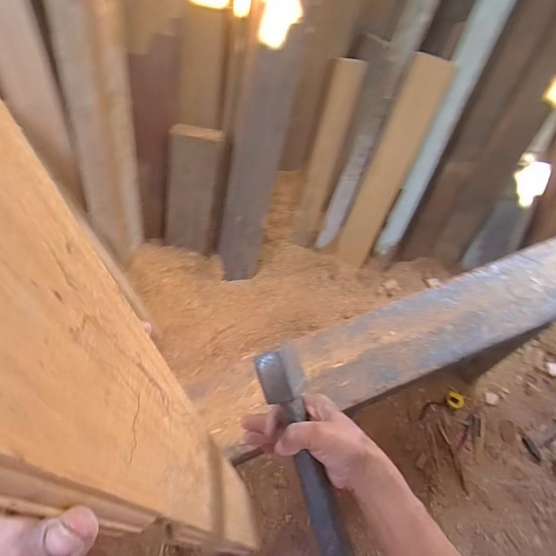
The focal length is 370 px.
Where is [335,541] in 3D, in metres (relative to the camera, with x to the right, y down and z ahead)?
(0.062, 0.285, 0.404)

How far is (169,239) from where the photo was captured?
1108 millimetres

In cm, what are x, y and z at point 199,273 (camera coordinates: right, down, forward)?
(-24.3, -1.5, 115.5)

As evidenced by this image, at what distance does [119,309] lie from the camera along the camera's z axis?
20.5cm

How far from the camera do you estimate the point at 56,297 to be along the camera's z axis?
0.15 meters

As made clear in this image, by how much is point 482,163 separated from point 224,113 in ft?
2.69

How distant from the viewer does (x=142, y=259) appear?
1.04 metres

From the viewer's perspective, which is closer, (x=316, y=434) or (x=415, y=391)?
(x=316, y=434)

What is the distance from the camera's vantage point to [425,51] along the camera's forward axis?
99.3cm

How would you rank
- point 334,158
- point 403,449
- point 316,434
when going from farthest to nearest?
point 403,449 > point 334,158 > point 316,434

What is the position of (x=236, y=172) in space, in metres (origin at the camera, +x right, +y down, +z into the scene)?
(-0.110, -0.282, 0.999)

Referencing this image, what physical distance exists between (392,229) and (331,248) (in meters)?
0.22

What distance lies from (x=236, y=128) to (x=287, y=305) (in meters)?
0.56

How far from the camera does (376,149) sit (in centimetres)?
115.9

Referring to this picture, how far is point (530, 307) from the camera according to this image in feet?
2.93

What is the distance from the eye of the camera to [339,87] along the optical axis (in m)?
0.99

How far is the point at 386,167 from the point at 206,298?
694mm

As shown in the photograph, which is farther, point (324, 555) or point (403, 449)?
point (403, 449)

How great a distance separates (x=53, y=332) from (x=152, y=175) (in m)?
0.92

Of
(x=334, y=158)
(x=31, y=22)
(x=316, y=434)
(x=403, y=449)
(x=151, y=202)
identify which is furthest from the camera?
(x=403, y=449)

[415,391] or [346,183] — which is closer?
[346,183]

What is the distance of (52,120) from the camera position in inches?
32.57

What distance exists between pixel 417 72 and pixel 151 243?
88.0 centimetres
